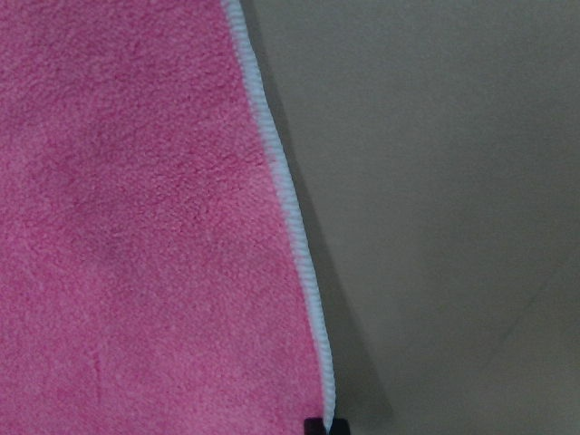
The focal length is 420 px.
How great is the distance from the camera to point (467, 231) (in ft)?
0.47

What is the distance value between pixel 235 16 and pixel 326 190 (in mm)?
70

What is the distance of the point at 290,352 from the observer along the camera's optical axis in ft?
0.52

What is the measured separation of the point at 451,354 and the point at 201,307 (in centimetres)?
9.4

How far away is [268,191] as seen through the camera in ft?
0.50

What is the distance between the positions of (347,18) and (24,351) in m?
0.19

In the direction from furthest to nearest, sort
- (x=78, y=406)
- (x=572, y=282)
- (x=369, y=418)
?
(x=78, y=406) > (x=369, y=418) > (x=572, y=282)

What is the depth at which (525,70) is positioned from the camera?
0.13 m

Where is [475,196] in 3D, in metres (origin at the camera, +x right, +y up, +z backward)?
(0.062, 0.007, -0.141)

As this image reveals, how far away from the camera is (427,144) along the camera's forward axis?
0.14 m

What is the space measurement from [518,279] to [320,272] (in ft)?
0.22

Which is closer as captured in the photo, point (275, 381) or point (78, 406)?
point (275, 381)

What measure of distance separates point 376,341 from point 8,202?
6.36 inches

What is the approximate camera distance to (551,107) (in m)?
0.13

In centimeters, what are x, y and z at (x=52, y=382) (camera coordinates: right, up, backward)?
(-10.5, -7.4, -18.4)

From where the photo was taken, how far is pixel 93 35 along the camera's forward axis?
0.16 meters

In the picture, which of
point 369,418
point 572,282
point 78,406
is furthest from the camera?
point 78,406

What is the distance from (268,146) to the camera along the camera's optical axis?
0.15 m

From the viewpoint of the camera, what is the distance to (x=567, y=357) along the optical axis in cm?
14.1

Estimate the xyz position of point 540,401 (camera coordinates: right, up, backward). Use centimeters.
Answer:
(8.7, -6.4, -14.4)

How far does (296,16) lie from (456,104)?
0.205 ft

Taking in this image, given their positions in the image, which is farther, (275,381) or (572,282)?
(275,381)

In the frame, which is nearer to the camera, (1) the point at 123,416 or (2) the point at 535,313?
(2) the point at 535,313
